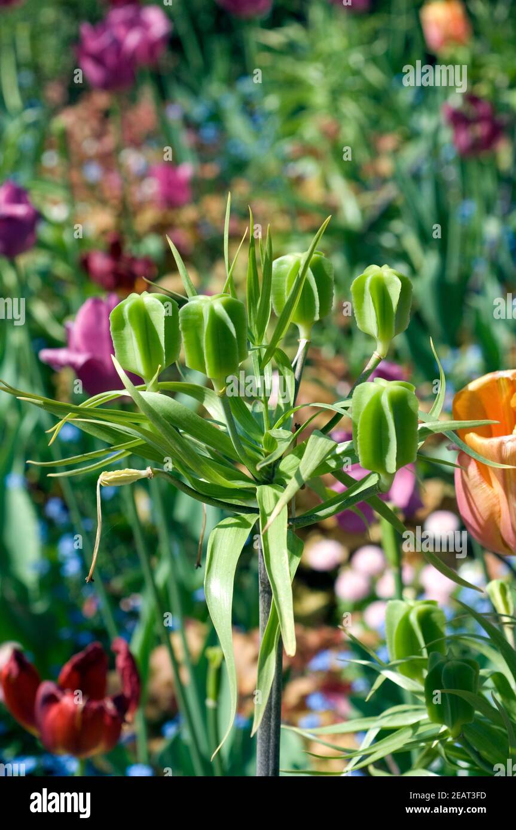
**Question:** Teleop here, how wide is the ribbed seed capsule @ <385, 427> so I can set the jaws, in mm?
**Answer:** Approx. 23 millimeters.

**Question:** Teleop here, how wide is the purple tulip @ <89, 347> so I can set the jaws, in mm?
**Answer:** Approx. 56 millimeters.

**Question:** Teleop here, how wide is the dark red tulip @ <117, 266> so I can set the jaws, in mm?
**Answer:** Approx. 62 millimeters.

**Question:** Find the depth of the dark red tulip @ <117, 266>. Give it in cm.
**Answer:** Approx. 106.8 centimeters.

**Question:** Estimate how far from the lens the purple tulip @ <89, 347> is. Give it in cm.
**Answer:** Approx. 78.1 centimeters.

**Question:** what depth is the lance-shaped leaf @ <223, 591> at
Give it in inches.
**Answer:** Approx. 19.3 inches.

